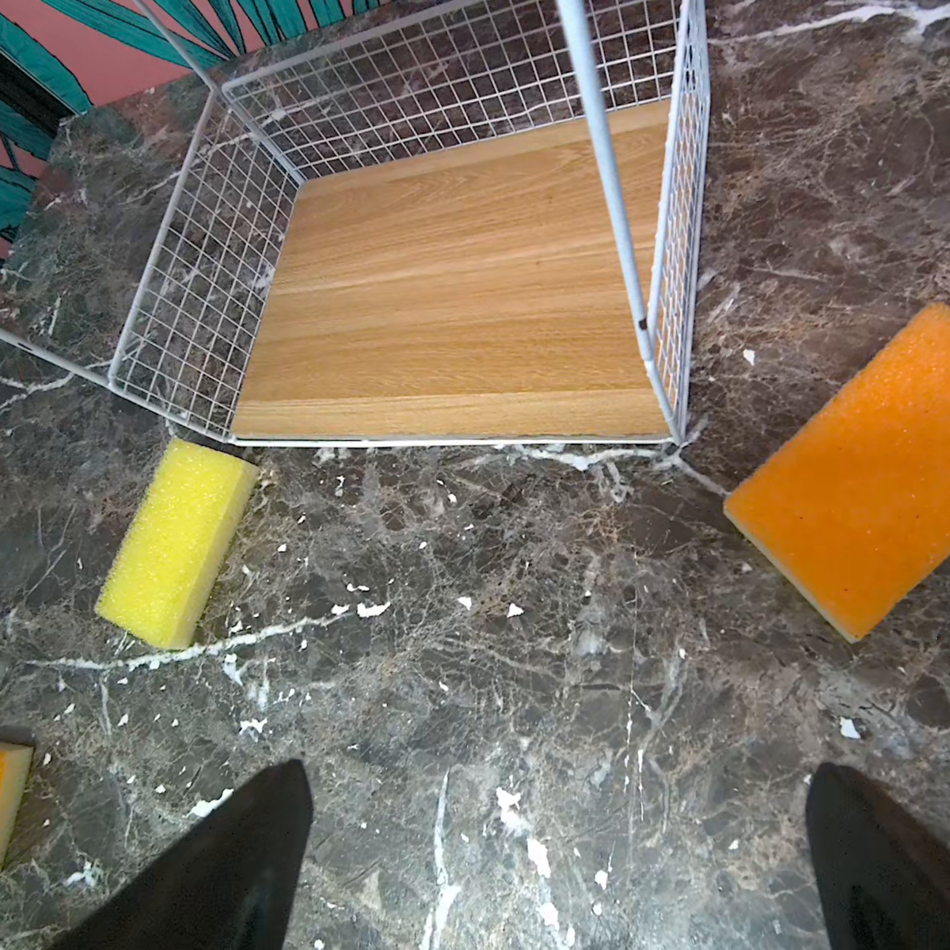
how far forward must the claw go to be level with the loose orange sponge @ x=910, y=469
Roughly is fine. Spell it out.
twelve centimetres
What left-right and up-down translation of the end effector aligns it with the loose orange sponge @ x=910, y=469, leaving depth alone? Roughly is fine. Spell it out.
fourteen centimetres right; zero centimetres up
